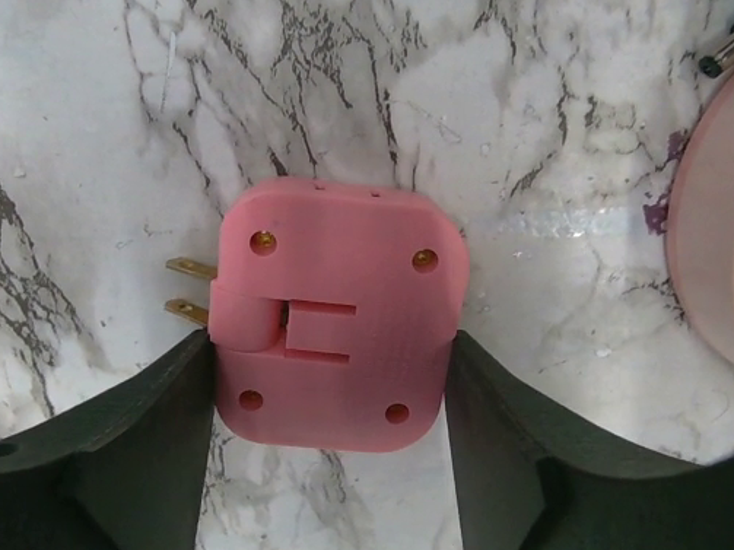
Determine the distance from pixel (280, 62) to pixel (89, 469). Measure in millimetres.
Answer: Close to 96 mm.
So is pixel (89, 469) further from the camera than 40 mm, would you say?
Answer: yes
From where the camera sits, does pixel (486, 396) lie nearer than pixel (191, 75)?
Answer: yes
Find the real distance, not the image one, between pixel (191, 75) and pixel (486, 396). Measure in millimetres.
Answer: It comes to 97 mm.
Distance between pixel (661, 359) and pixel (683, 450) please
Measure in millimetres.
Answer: Around 32 mm, point to point.
